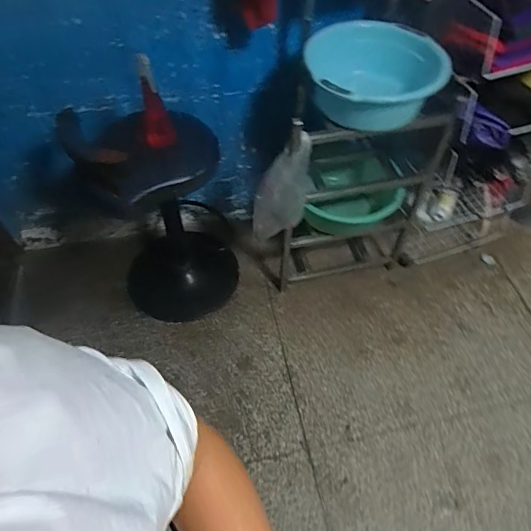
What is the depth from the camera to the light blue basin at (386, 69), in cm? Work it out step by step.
Edges: (305, 68), (452, 68)
Real size across the view ≈ 36.8 cm
Size in pixels = 452 - 305 = 147 px
Focal length ≈ 440 px
Depth = focal length · real size / size in pixels = 440 · 36.8 / 147 = 110.1 cm
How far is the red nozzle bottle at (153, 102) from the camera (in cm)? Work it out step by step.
Edges: (145, 54), (154, 149)
Real size across the view ≈ 25.8 cm
Size in pixels = √((154 - 145)² + (149 - 54)²) = 95 px
Depth = focal length · real size / size in pixels = 440 · 25.8 / 95 = 119.5 cm
